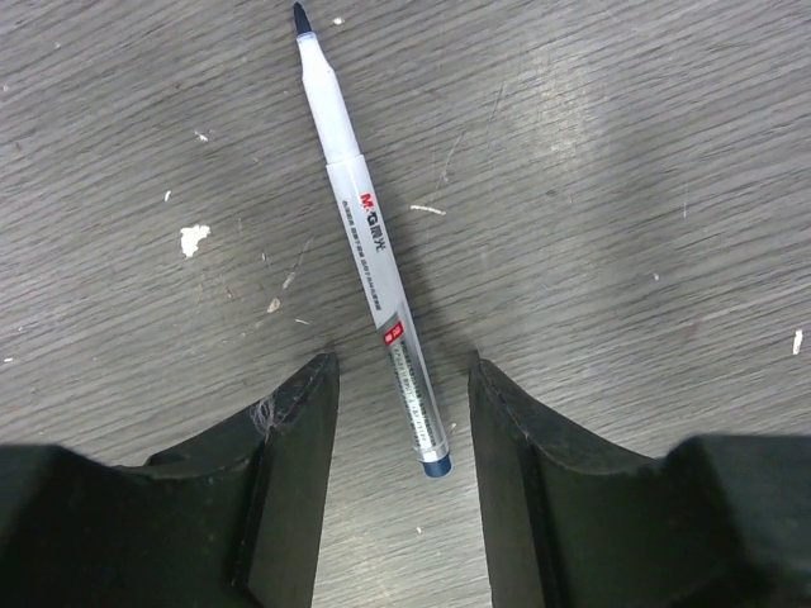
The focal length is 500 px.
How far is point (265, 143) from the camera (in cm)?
12.7
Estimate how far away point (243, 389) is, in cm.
15.3
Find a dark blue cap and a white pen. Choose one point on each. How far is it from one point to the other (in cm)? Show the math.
Dark blue cap: at (435, 469), depth: about 15.7 cm
White pen: at (350, 180), depth: about 12.7 cm
Difference across the image: about 8.7 cm
Depth difference = 15.7 - 12.7 = 3.0 cm
Total distance = sqrt(difference across the image^2 + depth difference^2) = sqrt(8.7^2 + 3.0^2) = 9.2 cm
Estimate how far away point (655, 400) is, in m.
0.160
